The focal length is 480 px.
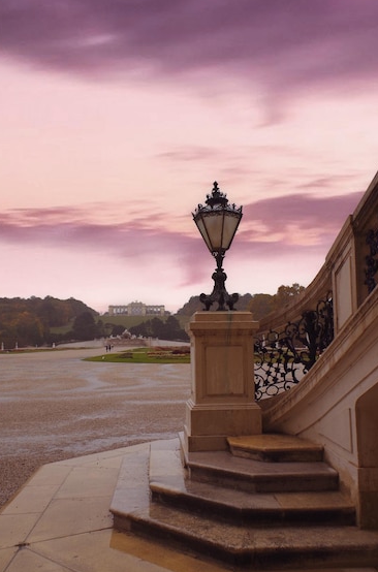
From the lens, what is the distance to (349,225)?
4662 mm

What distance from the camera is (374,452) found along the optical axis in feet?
13.9

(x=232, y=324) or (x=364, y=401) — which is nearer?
(x=364, y=401)

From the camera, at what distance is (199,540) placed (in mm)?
4003

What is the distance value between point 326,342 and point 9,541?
400cm

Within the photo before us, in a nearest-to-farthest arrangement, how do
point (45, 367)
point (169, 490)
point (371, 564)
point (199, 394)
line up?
point (371, 564) < point (169, 490) < point (199, 394) < point (45, 367)

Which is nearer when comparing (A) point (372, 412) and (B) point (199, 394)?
(A) point (372, 412)

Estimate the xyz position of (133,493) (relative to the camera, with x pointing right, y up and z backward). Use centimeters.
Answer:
(-61, -229, -523)

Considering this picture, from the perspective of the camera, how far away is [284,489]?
15.2ft

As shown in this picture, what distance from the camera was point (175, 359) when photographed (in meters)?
37.5

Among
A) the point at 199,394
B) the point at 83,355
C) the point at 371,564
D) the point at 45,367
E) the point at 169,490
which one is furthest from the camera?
the point at 83,355

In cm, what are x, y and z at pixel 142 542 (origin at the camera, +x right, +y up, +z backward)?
(-43, -236, -434)

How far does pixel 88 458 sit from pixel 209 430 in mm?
2798

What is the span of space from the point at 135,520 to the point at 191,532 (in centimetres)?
67

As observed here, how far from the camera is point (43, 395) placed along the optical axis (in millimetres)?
15899

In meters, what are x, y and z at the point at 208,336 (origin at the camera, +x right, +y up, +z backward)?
(0.23, -0.61, -5.82)

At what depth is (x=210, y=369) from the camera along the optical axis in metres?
5.83

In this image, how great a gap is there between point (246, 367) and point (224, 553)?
236 centimetres

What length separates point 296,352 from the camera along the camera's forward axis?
614cm

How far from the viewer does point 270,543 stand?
3.86m

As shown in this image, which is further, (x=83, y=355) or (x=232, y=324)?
(x=83, y=355)

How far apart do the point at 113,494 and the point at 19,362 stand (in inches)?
1309

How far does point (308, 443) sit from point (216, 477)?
1.13 m
